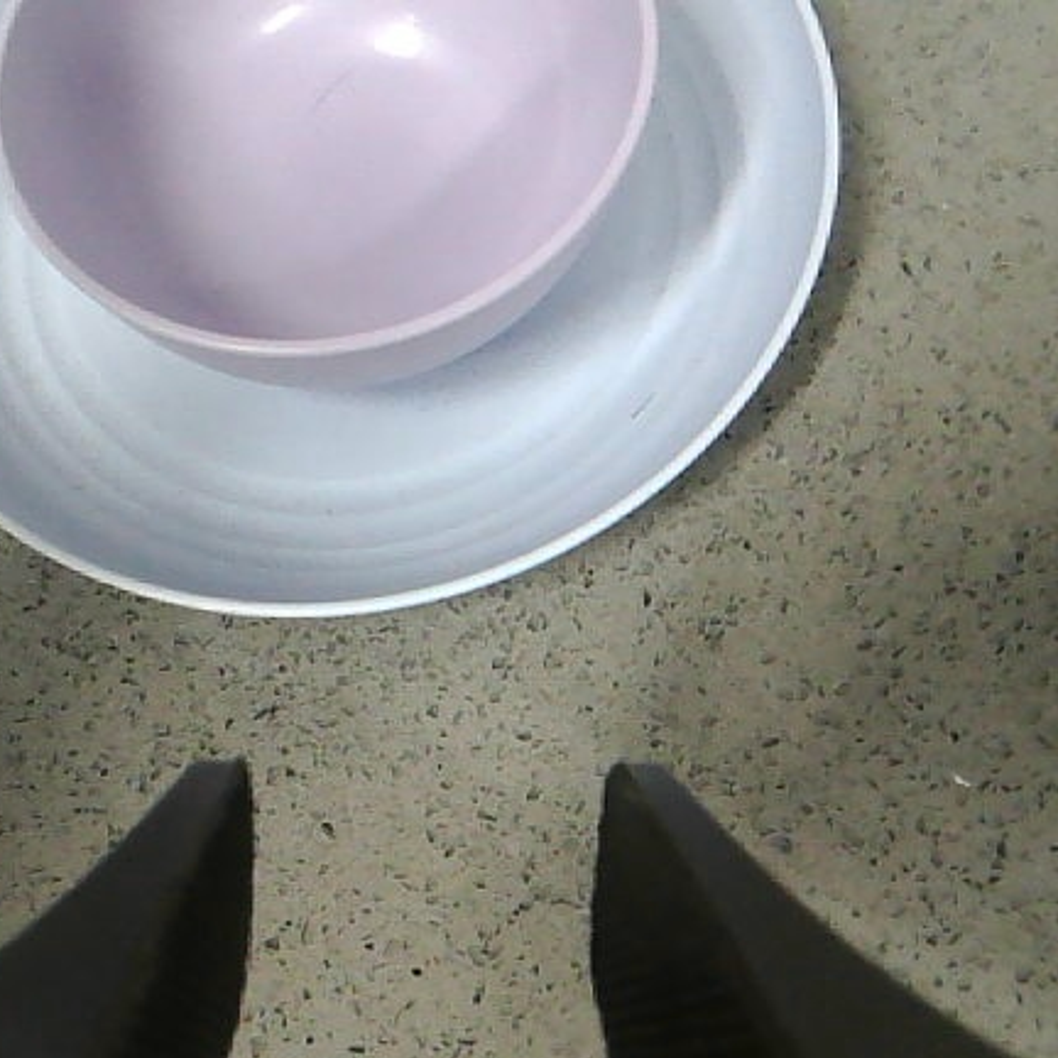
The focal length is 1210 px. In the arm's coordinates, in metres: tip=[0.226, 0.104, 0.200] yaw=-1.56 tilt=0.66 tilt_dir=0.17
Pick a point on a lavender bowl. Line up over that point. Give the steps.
Lavender bowl: at (312, 189)
Spot straight below the gripper: (494, 871)
Gap right in the image ≈ -0.044 m
Gap up in the image ≈ 0.157 m
Image right, in the arm's axes = (cos(yaw), sin(yaw)) = (cos(-1.56), sin(-1.56)) = (0.011, -1.000)
Image up, in the arm's axes = (-sin(yaw), cos(yaw)) = (1.000, 0.011)
Move = gap right × image right + gap up × image up = -0.044 × (0.011, -1.000) + 0.157 × (1.000, 0.011) = (0.157, 0.046) m
Goal = tip + move = (0.226, 0.104) + (0.157, 0.046) = (0.383, 0.150) m
Length of the move = √(0.157² + 0.046²) = 0.164 m
Lined up before the move (within 0.02 m)? 0.164 ≥ 0.02, so no
